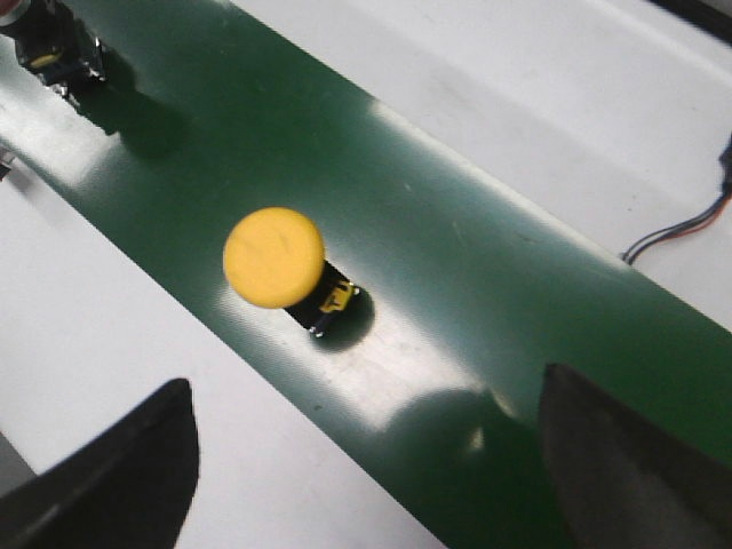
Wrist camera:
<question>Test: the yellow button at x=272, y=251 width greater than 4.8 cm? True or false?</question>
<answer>false</answer>
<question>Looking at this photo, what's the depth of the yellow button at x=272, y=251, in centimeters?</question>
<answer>16.4 cm or so.</answer>
